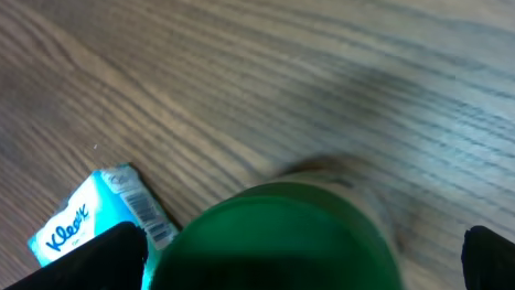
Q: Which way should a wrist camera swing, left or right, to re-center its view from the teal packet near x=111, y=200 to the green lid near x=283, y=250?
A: Right
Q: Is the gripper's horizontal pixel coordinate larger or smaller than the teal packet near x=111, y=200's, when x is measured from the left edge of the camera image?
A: Larger
